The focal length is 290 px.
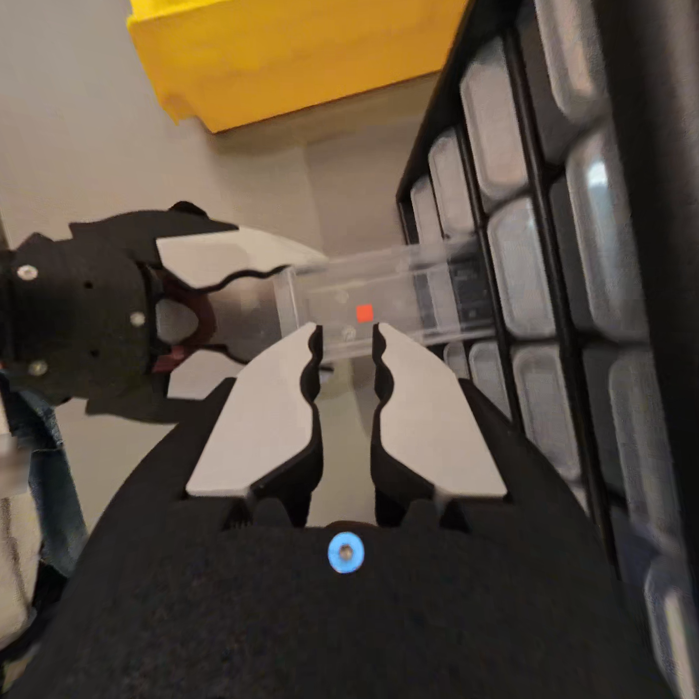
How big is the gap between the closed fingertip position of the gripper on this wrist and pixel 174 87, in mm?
214

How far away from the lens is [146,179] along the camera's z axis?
25.8cm

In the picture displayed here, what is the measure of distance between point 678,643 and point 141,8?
418 millimetres

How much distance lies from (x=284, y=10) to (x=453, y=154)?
0.130 meters

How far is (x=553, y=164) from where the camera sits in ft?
0.341

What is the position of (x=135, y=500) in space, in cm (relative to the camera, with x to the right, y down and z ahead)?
(-4.4, 3.1, 6.0)

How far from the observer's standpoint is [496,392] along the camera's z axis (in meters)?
0.170

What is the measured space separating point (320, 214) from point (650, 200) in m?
0.237

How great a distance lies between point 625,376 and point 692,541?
1.59 inches

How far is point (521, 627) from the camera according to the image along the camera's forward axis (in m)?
0.042

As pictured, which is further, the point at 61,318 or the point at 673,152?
the point at 61,318

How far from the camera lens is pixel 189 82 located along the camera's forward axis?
0.199 metres

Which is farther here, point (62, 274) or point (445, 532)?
point (62, 274)

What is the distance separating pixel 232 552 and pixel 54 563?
0.491 meters

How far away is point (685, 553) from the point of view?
79 mm

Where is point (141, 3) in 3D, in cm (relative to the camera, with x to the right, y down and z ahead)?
(-14.6, -24.2, 20.5)

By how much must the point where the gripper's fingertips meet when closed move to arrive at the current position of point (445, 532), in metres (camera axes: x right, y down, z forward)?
(0.018, 0.042, -0.091)

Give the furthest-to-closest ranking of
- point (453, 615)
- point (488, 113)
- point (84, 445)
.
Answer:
1. point (84, 445)
2. point (488, 113)
3. point (453, 615)

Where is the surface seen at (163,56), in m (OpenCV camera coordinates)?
(-0.112, -0.177, 0.177)

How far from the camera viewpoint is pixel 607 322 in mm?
82

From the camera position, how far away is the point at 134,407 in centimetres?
14.4

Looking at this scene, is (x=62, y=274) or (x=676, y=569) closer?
(x=676, y=569)

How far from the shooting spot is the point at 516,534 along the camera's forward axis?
0.181 feet

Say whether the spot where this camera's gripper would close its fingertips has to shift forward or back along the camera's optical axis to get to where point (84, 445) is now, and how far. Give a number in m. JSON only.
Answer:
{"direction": "forward", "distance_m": 0.123}

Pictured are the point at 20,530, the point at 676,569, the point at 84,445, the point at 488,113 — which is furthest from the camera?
the point at 20,530

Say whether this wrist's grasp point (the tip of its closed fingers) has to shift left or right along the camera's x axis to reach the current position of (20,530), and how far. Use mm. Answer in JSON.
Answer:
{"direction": "left", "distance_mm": 357}

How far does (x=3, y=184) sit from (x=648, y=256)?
0.432 meters
